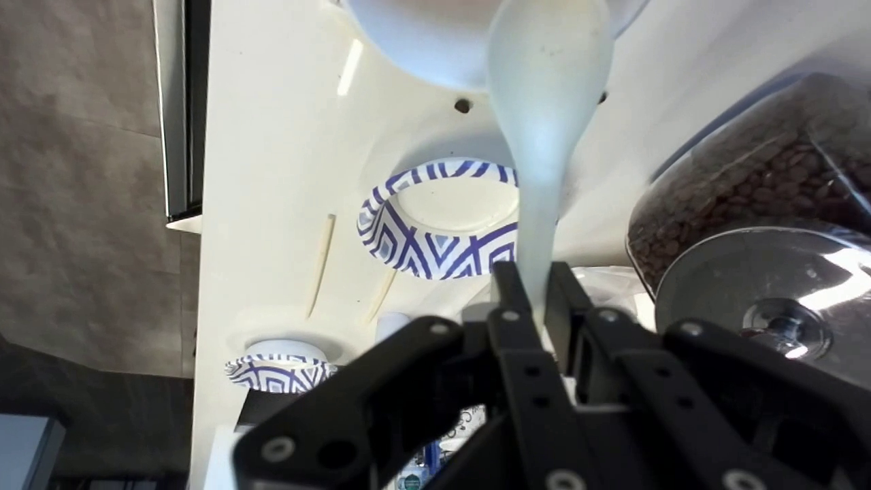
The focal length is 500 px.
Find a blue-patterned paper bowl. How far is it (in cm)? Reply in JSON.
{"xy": [282, 366], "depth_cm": 64.4}
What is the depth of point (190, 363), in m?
3.546
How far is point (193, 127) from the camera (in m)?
0.414
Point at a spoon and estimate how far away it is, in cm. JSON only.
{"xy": [552, 41], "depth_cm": 15.7}
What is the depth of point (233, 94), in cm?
31.2
